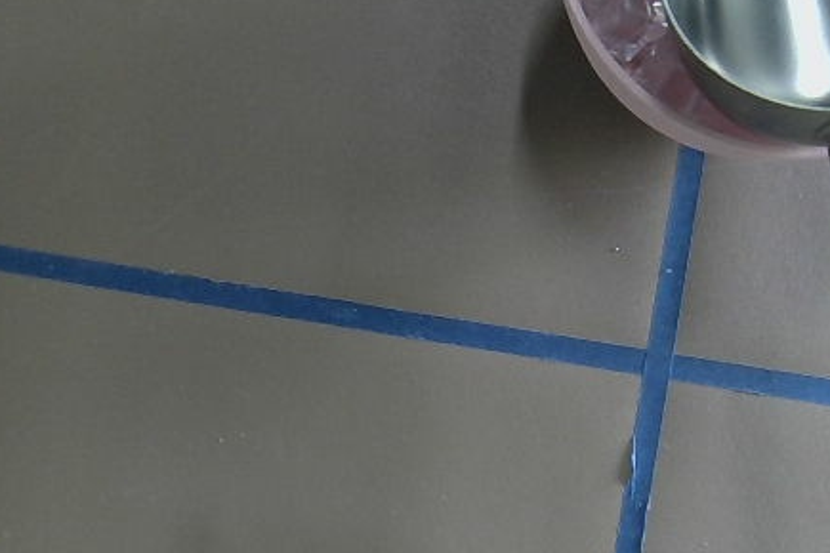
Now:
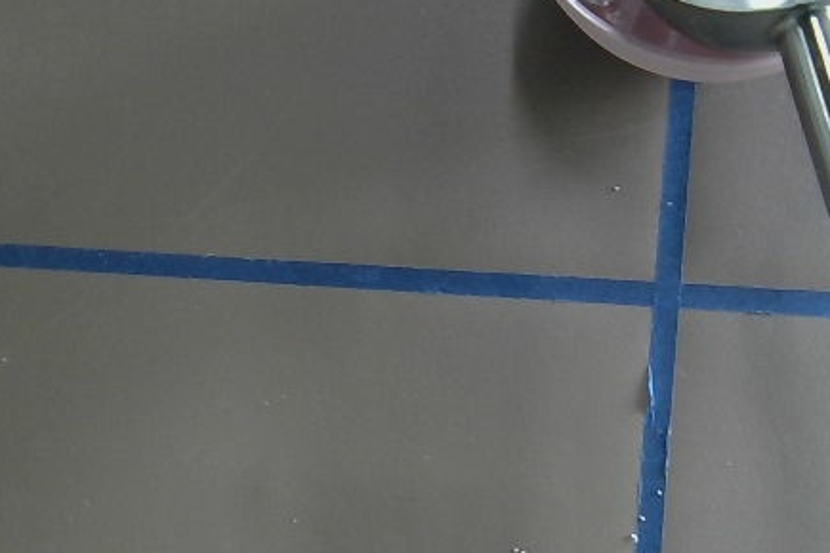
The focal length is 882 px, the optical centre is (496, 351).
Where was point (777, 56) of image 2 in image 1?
[821, 152]
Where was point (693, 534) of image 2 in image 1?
out of view
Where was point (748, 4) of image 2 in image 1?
[797, 95]
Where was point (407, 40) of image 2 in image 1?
[410, 66]
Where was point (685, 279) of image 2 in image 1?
[678, 350]
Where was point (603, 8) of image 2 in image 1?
[626, 64]
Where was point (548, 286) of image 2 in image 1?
[537, 344]
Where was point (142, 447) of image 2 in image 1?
[76, 477]
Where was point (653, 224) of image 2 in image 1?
[650, 290]
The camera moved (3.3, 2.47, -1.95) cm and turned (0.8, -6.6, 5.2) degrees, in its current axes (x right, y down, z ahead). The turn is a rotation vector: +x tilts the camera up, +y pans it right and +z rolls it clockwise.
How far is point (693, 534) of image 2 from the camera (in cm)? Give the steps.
Same point in image 1: out of view, so can't triangulate
Estimated depth ≈ 34.0 cm
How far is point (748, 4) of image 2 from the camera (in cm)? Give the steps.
Same point in image 1: (797, 95)
Lens distortion: small
Corrected for the turn = (797, 95) rotated by (-0.8, 6.6, -5.2) degrees = (888, 65)
Parallax in x = 888 - 748 = 140 px
Pixels from centre = 888 - 496 = 392 px
Depth = (focal length × move right - pixels from centre × move ahead) / parallax = (882 × 3.3 - 392 × (-1.95)) / 140 = (2910.6 - (-764.4)) / 140 = 3675 / 140 = 26.2 cm
